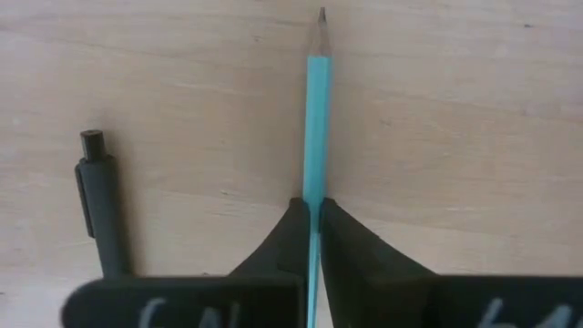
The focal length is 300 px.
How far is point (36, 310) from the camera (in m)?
0.13
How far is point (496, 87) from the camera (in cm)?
9.3
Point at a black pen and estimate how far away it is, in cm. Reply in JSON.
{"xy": [96, 169], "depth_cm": 9.5}
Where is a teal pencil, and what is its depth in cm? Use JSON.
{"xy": [319, 83], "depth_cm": 9.0}
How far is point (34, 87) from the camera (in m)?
0.09
